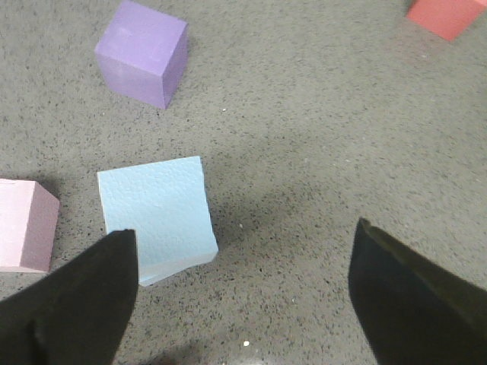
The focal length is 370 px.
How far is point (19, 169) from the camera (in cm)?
32.5
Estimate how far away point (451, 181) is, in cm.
38.6
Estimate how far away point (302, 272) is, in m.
0.331
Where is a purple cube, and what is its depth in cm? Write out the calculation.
Position in the image: (141, 51)
Edge pixels: (101, 38), (183, 69)
Span in pixels = sqrt((183 - 101)^2 + (69 - 38)^2) = 88 px
Real span: about 8.0 cm
Depth = focal length * real span / span in pixels = 370 * 8.0 / 88 = 33.6 cm
